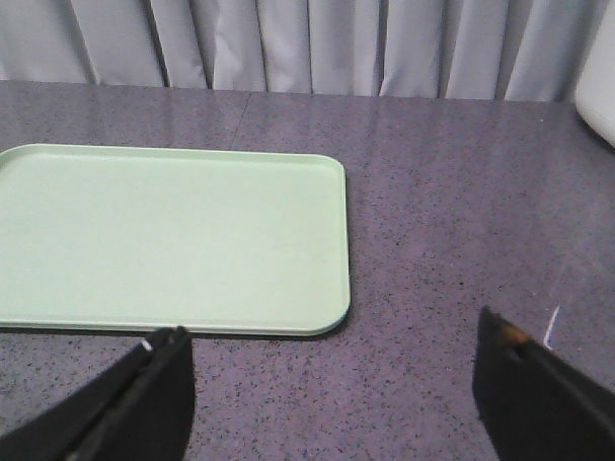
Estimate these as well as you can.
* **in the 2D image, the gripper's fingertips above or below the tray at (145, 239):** Below.
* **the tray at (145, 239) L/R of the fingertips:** Left.
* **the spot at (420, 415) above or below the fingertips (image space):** Below.
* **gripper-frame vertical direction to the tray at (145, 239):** Down.
